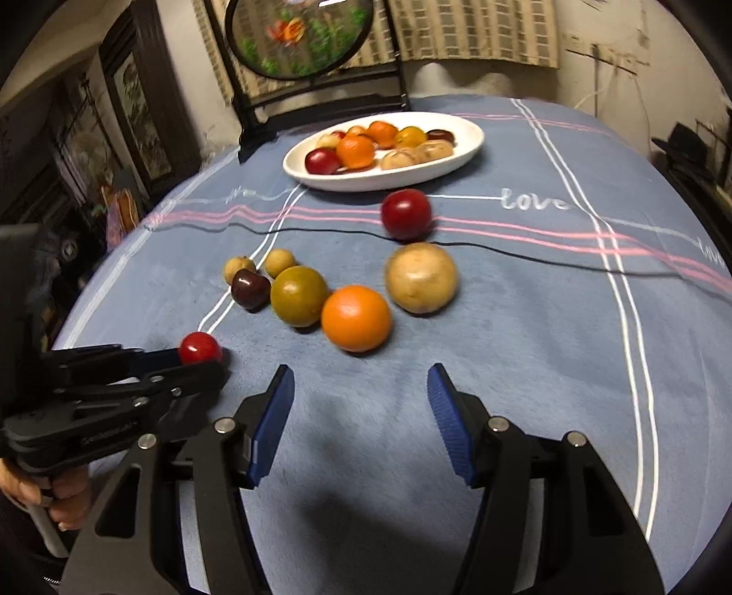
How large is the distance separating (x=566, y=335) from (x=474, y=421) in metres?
0.104

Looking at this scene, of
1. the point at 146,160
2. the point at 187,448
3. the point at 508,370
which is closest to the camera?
the point at 187,448

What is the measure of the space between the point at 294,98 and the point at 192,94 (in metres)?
0.690

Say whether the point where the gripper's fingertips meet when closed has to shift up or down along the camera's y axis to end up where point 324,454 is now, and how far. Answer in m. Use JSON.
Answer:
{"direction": "down", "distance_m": 0.042}

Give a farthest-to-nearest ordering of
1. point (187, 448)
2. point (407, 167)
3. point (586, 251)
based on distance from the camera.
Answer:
point (407, 167) > point (586, 251) > point (187, 448)

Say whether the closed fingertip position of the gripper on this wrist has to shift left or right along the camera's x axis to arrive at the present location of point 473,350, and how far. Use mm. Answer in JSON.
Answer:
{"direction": "right", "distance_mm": 61}

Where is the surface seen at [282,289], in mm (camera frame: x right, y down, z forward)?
(-50, -6, 170)

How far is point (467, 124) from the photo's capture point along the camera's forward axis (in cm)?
30.5

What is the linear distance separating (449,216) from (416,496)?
0.208 metres

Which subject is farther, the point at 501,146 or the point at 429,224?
the point at 501,146

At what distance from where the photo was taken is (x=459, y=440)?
0.250ft

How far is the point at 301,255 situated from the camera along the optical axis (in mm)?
235

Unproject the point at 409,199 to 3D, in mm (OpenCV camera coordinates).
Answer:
(35, -74, 199)

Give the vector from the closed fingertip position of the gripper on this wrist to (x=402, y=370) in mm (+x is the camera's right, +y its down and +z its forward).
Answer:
(21, 2, 19)

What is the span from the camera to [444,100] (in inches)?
19.06

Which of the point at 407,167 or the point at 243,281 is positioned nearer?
the point at 243,281

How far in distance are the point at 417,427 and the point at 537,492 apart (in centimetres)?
7.1

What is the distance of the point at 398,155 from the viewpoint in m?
0.247

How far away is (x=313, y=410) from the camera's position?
143 millimetres

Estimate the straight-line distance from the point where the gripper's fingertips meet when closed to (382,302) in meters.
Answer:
0.042

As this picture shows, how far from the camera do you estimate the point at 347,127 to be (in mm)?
392

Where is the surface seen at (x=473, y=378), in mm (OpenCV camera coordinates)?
(58, 42, 136)

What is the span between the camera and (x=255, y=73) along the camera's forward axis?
0.403 metres

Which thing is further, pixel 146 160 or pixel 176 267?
pixel 146 160

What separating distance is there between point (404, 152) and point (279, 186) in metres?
0.175

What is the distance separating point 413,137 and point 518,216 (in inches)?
6.54

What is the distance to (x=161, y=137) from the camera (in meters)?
1.096
